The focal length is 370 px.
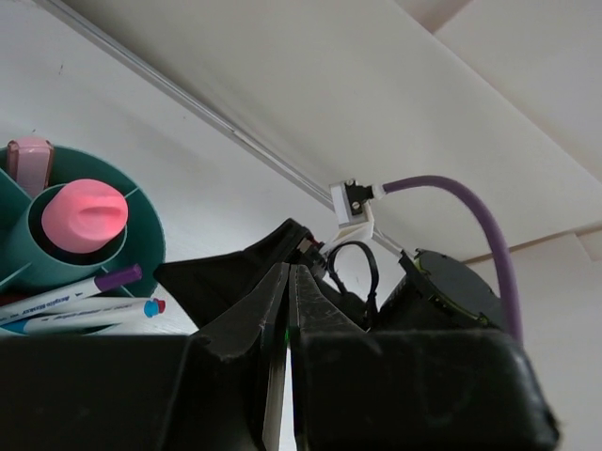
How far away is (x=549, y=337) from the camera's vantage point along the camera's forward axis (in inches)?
29.03

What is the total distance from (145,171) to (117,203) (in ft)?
0.722

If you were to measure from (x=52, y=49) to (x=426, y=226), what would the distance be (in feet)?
2.323

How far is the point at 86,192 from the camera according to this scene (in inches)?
8.89

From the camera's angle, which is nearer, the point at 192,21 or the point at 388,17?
the point at 388,17

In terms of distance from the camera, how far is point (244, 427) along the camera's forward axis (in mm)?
60

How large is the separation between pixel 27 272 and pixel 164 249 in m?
0.099

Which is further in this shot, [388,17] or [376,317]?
[388,17]

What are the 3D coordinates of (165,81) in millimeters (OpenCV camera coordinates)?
(-198, -214, 524)

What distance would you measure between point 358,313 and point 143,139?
35.2 centimetres

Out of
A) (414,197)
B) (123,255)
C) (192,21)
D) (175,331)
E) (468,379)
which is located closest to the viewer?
(468,379)

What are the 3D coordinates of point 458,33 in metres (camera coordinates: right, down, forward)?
(0.183, -0.233, 0.430)

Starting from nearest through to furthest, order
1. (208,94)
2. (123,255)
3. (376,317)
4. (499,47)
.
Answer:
(376,317), (123,255), (499,47), (208,94)

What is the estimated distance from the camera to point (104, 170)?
12.24 inches

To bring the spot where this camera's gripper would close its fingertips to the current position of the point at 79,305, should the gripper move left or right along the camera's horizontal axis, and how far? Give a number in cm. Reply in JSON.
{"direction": "left", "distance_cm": 15.8}

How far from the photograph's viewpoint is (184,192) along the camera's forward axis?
47.3 cm

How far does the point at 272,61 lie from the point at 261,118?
109 millimetres

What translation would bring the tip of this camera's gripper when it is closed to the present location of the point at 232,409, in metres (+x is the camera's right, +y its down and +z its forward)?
(-0.004, 0.009, -0.097)

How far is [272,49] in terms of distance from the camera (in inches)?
18.92

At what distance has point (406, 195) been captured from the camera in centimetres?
71.9

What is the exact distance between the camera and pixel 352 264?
2.285 ft

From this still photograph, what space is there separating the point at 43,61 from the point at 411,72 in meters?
0.432

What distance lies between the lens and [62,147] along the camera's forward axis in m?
0.283

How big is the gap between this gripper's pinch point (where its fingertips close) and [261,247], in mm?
114

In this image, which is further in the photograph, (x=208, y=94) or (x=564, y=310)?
(x=564, y=310)

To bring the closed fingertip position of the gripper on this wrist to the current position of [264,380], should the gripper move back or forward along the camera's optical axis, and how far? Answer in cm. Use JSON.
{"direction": "back", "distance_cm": 8.8}

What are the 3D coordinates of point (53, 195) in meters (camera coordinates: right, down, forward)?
(-0.170, -0.024, 0.247)
